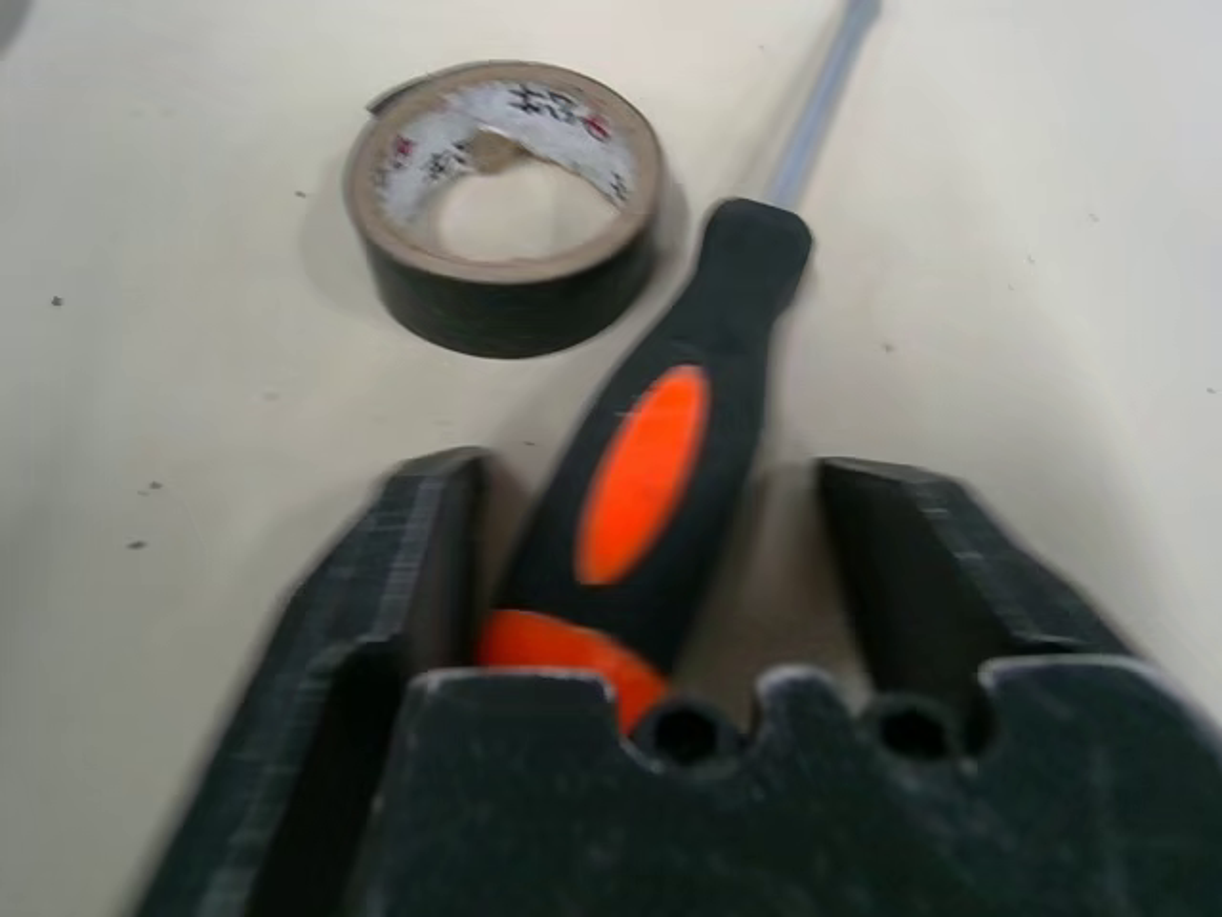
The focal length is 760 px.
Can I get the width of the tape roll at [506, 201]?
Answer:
Looks like 44 mm.
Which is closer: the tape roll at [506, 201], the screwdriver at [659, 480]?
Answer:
The screwdriver is nearer the lens.
